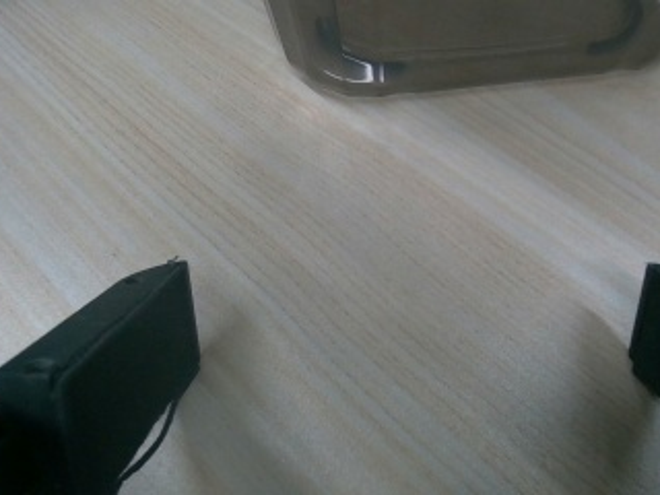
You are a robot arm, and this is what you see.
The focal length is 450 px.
### I need to know: is point (289, 456) nearer the camera than point (188, 215) is? Yes or no?
yes

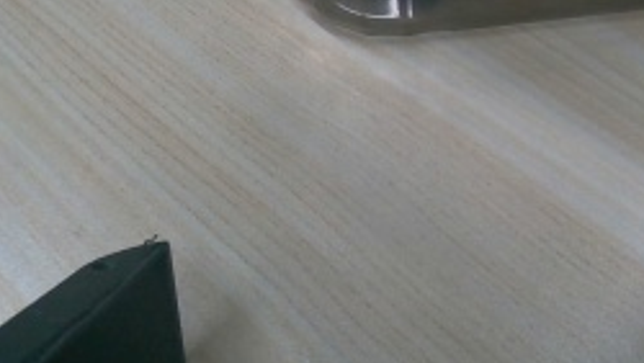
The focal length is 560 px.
### I need to know: is point (498, 1) nearer the camera than point (186, 297) is? Yes or no?
no

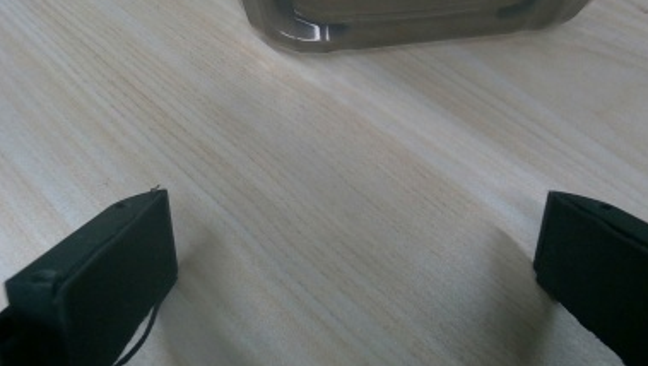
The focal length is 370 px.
### I need to know: is point (72, 245) nearer the camera than point (146, 342) is? Yes or no?
yes

